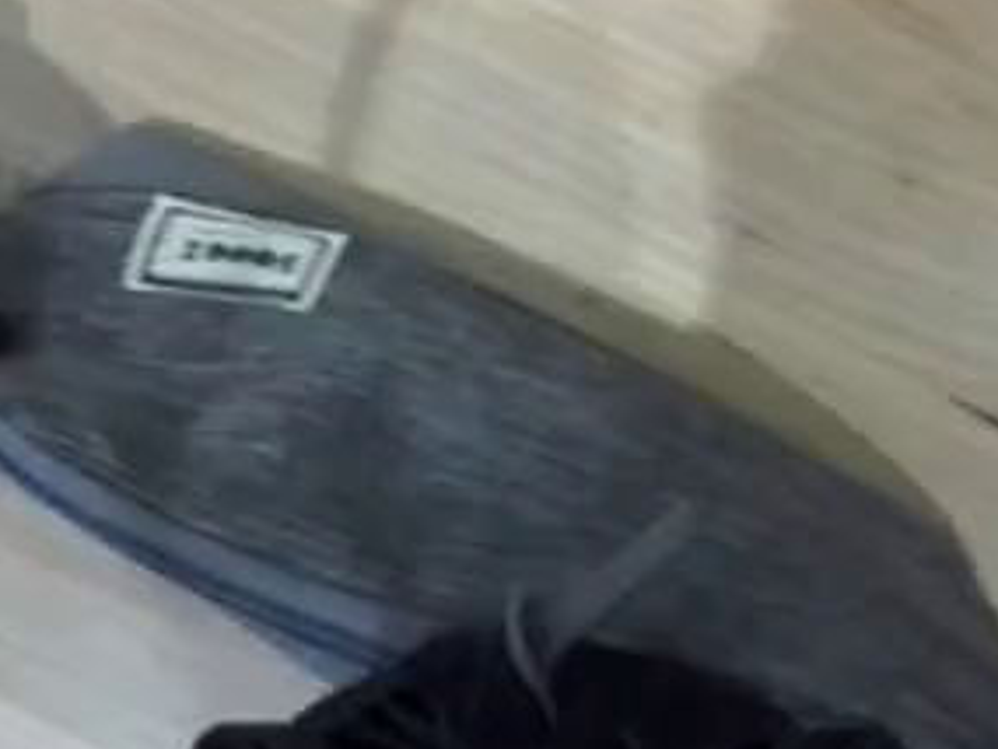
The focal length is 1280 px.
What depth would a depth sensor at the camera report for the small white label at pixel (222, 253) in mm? 234 mm
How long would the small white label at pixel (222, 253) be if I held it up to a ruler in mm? 35 mm
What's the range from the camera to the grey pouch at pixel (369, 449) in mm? 225 mm
